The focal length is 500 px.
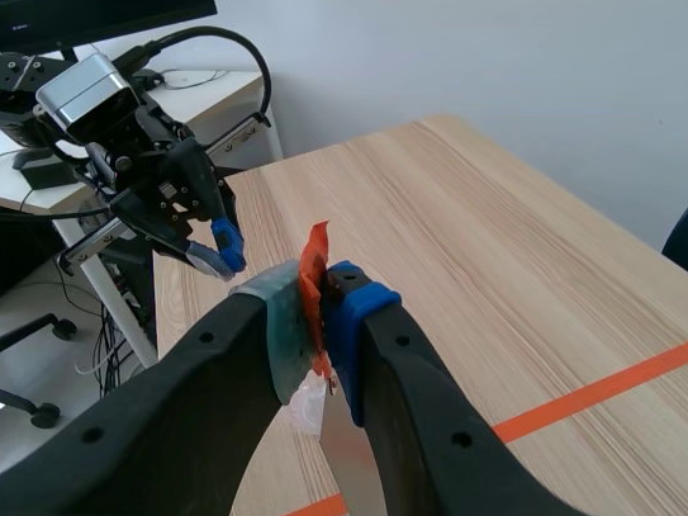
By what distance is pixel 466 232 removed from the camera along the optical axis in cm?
67.6

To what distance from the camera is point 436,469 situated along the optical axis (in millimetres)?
60

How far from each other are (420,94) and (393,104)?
0.082m

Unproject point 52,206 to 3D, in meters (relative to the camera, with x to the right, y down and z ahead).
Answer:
(-0.560, -0.100, 0.973)

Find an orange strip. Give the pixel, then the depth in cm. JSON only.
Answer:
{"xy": [317, 255], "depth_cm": 12.2}

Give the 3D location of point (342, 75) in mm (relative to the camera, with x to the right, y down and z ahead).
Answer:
(-2, -470, 1289)

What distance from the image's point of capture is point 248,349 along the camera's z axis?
9.5 cm

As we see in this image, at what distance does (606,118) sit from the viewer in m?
1.021

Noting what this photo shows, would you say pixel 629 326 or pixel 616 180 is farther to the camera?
pixel 616 180

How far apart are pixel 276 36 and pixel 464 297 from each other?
101.6 centimetres

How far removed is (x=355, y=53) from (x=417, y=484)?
1.285 meters

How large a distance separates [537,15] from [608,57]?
0.162 metres

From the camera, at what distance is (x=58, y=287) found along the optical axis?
2.086 meters

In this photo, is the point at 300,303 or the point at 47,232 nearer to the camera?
the point at 300,303

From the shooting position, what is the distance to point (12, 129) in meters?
0.366

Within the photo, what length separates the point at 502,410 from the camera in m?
0.455

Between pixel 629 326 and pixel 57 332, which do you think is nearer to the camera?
pixel 629 326

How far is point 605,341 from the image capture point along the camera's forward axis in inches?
19.38
